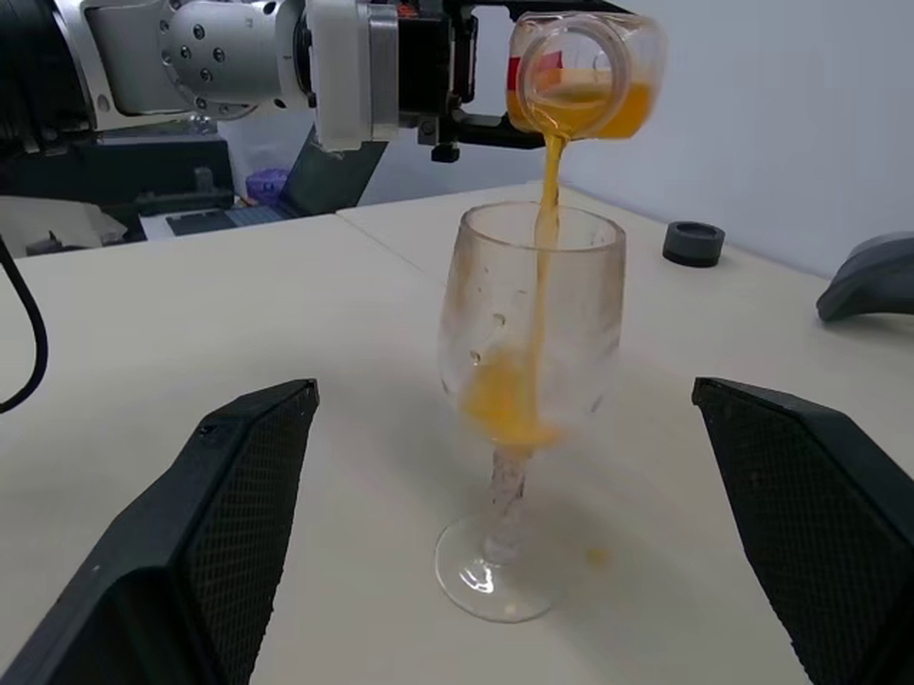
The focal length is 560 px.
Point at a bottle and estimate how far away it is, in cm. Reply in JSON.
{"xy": [586, 70], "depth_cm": 18.6}
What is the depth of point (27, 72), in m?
0.231
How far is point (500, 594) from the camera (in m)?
0.258
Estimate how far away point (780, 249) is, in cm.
63.2
